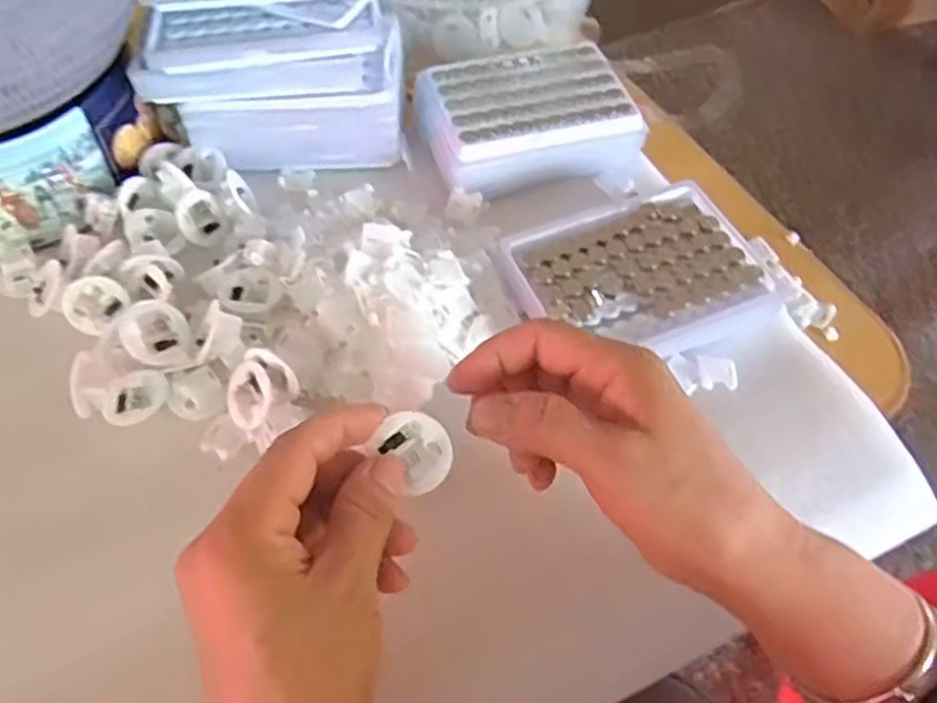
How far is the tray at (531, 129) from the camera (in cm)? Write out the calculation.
Opposite edges: (426, 142), (632, 97)
Physical size ≈ 13.8 cm
Size in pixels = √((632 − 426)² + (142 − 97)²) = 211 px
Focal length ≈ 740 px
Distance = focal length × physical size ÷ size in pixels = 740 × 13.8 ÷ 211 = 48.4 cm
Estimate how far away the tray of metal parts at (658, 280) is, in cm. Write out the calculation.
Opposite edges: (531, 317), (747, 243)
Physical size ≈ 12.6 cm
Size in pixels = √((747 − 531)² + (317 − 243)²) = 228 px
Distance = focal length × physical size ÷ size in pixels = 740 × 12.6 ÷ 228 = 40.9 cm
